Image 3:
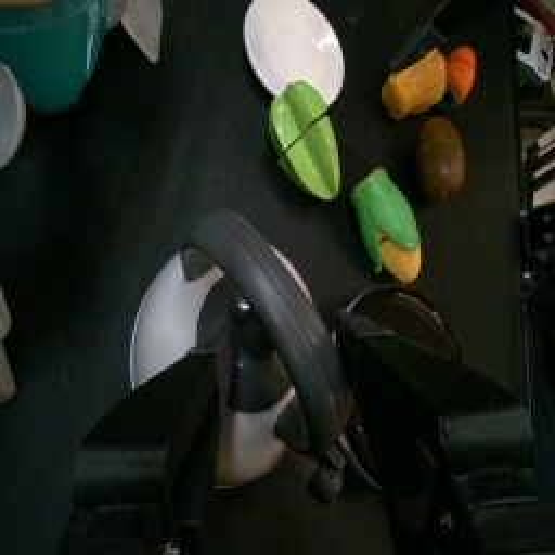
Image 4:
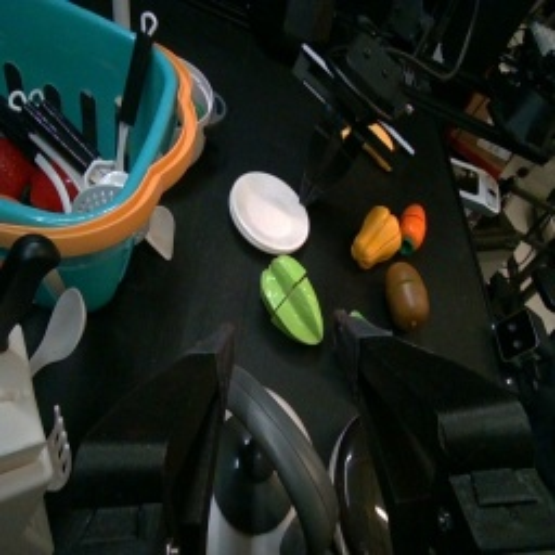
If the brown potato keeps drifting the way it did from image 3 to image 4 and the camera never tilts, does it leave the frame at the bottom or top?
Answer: Bottom.
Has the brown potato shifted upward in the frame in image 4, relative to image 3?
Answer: No.
